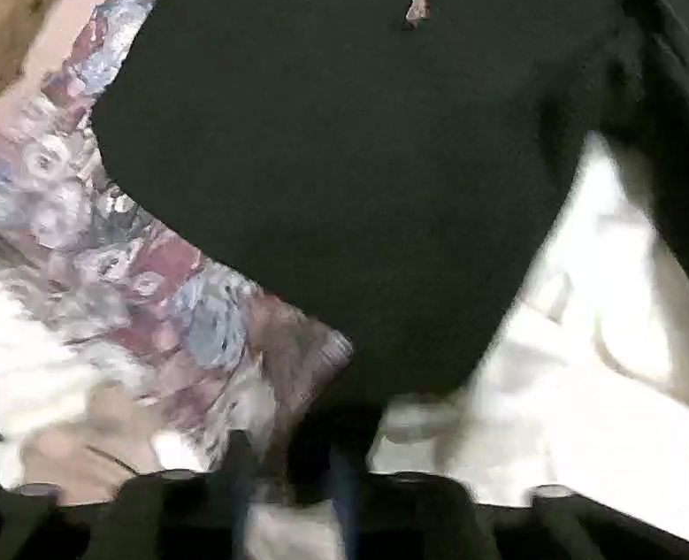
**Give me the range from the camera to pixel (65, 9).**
0.43m

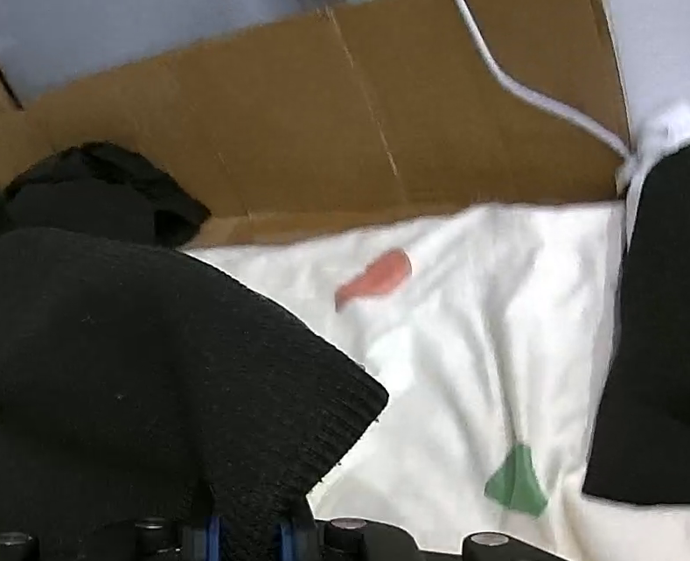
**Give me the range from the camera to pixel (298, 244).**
0.64m

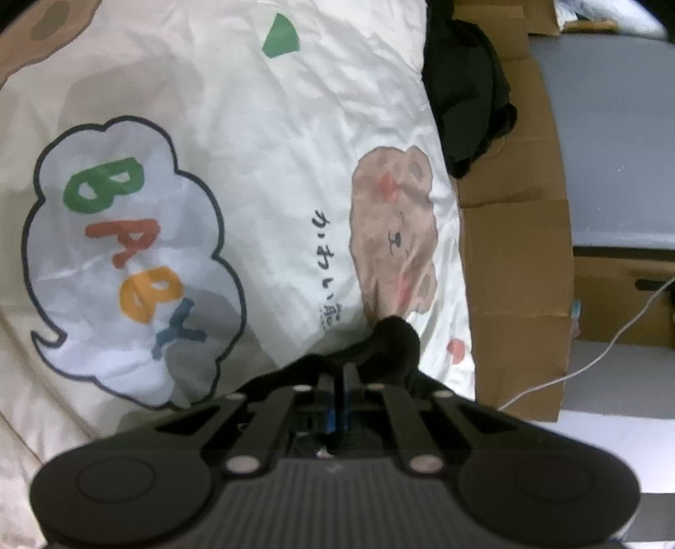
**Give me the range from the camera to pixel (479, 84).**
0.37m

